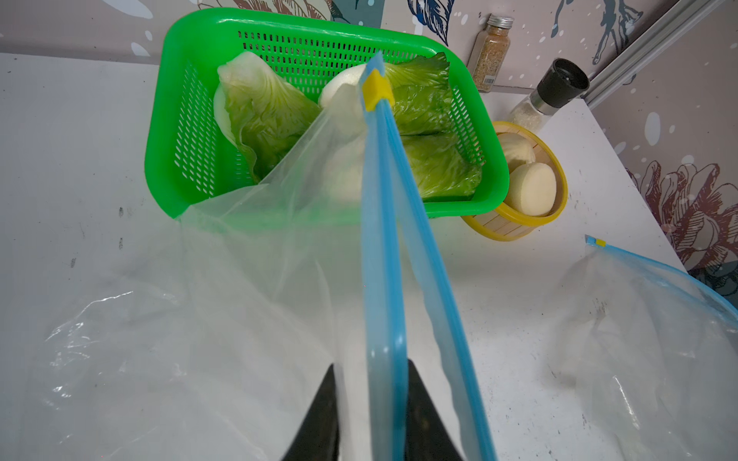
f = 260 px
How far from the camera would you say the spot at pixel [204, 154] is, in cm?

28.6 cm

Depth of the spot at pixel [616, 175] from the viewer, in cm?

53.7 cm

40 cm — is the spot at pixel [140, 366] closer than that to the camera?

yes

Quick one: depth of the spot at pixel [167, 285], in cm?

27.0 cm

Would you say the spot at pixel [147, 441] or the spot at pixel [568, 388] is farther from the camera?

the spot at pixel [568, 388]

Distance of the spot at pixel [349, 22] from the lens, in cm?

42.8 cm

